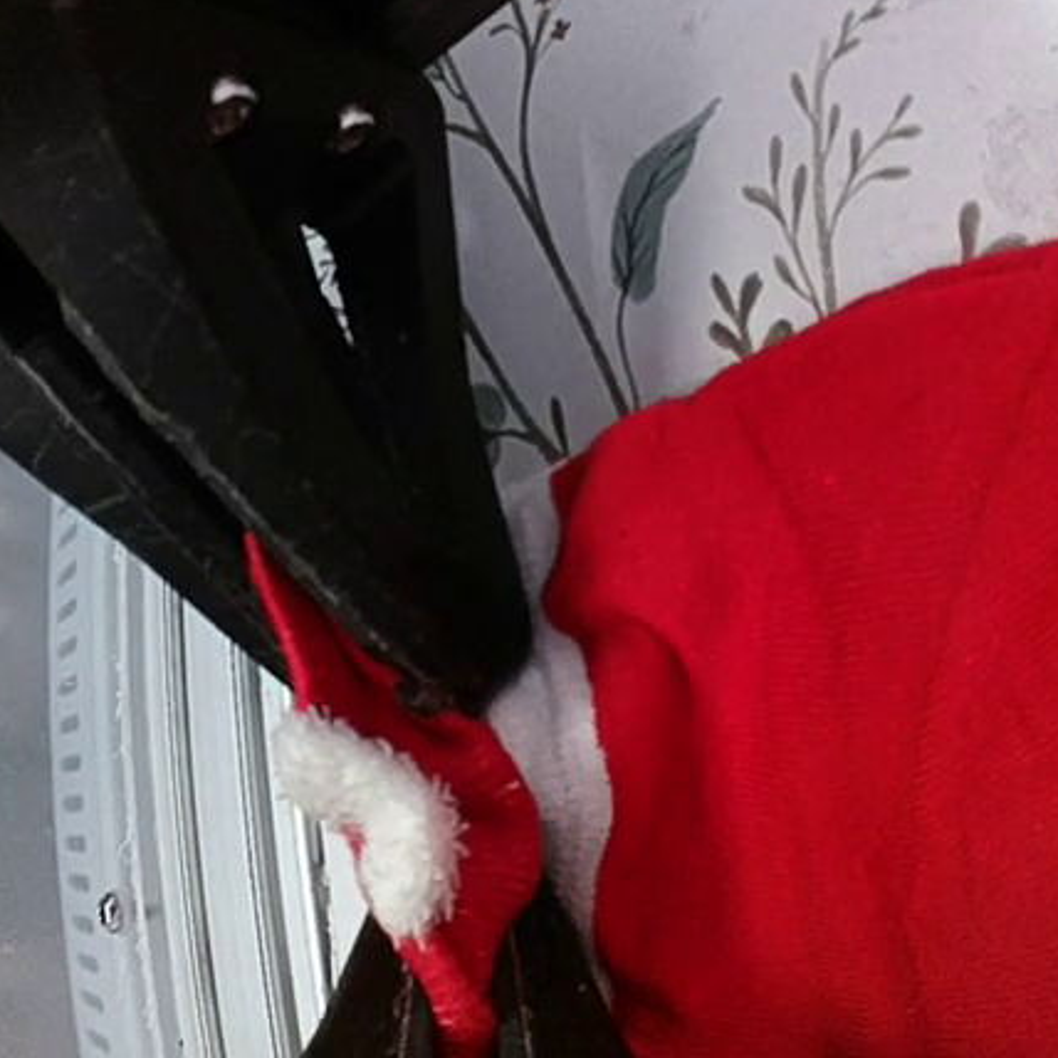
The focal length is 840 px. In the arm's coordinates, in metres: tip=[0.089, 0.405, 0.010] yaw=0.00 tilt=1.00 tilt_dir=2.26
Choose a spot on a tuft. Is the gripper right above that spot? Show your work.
Tuft: pixel (379, 816)
Going straight down, the gripper lands at: (480, 886)
Offset right in the picture ≈ 0.016 m (measured in the arm's xy plane; from this camera angle, the point appears left of the landing spot)
Offset up in the picture ≈ 0.014 m
Picture right, in the arm's axes = (cos(yaw), sin(yaw)) = (cos(0.00), sin(0.00)) = (1.000, 0.000)
Picture up, in the arm's axes = (-sin(yaw), cos(yaw)) = (0.000, 1.000)
Move = offset right × picture right + offset up × picture up = 0.016 × (1.000, 0.000) + 0.014 × (0.000, 1.000) = (0.016, 0.014) m
Target = tip + move = (0.089, 0.405) + (0.016, 0.014) = (0.105, 0.419) m
Length of the move = √(0.016² + 0.014²) = 0.021 m
Lined up (within 0.02 m)? 0.021 ≥ 0.02, so no
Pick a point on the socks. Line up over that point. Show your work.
Socks: pixel (947, 663)
Going straight down, the gripper lands at: (480, 886)
Offset right in the picture ≈ 0.057 m
Offset up in the picture ≈ 0.025 m
Picture right, in the arm's axes = (cos(yaw), sin(yaw)) = (cos(0.00), sin(0.00)) = (1.000, 0.000)
Picture up, in the arm's axes = (-sin(yaw), cos(yaw)) = (0.000, 1.000)
Move = offset right × picture right + offset up × picture up = 0.057 × (1.000, 0.000) + 0.025 × (0.000, 1.000) = (0.057, 0.025) m
Target = tip + move = (0.089, 0.405) + (0.057, 0.025) = (0.146, 0.430) m
Length of the move = √(0.057² + 0.025²) = 0.062 m
Already lined up (within 0.02 m)? 0.062 ≥ 0.02, so no
